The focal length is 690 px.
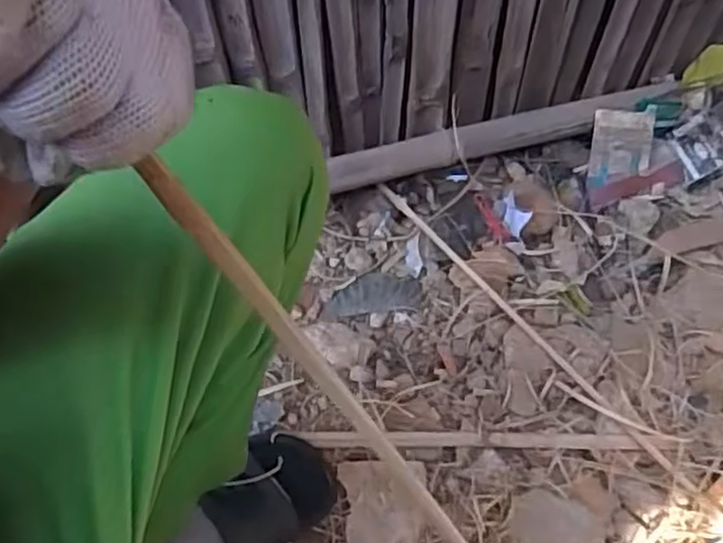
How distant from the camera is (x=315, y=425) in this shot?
79.5 cm

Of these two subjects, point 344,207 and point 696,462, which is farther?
point 344,207

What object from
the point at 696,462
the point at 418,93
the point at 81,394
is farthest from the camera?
the point at 418,93

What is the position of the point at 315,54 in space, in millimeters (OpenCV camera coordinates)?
(-50, -238, 750)

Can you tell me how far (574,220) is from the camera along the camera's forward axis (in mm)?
895

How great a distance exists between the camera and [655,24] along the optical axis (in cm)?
84.3

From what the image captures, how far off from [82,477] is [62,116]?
0.251m

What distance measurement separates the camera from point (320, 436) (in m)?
0.780

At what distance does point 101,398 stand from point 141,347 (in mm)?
36

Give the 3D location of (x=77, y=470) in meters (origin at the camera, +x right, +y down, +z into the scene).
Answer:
(-0.159, 0.111, 0.379)

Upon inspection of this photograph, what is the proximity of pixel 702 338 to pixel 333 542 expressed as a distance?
0.472 meters

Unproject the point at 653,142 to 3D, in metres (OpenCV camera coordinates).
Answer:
(0.380, -0.168, 0.920)

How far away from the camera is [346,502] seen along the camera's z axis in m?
0.748

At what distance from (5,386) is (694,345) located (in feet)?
2.360

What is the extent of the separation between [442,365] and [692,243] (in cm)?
35.0

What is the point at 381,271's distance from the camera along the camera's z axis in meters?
0.900

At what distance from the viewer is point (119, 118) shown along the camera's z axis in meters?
0.209

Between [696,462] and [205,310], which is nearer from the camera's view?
[205,310]

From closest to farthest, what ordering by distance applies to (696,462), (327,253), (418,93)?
(696,462) < (418,93) < (327,253)

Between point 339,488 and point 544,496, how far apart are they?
0.216 m

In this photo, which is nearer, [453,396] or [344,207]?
[453,396]

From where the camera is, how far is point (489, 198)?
94.4cm

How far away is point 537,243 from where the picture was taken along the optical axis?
0.909m
